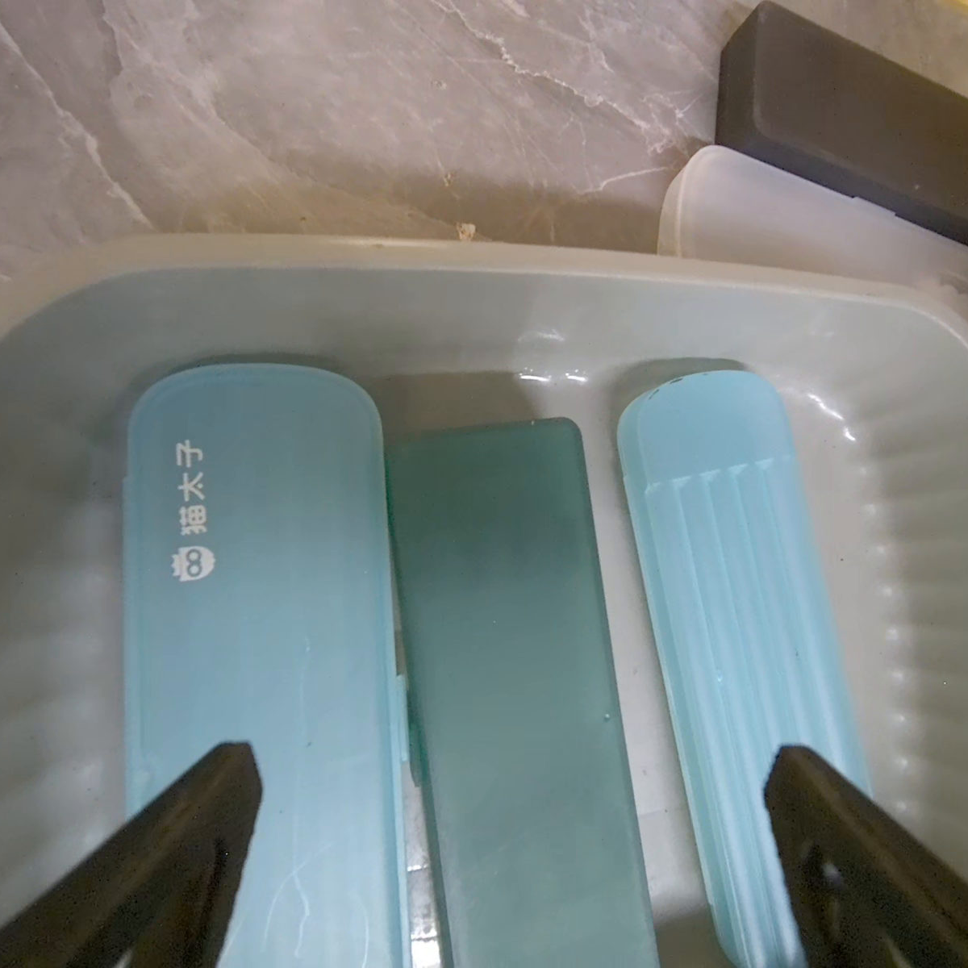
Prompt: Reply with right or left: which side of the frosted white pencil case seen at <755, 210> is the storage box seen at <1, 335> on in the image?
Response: left

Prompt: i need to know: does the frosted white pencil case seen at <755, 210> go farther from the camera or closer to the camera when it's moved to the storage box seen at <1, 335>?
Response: closer

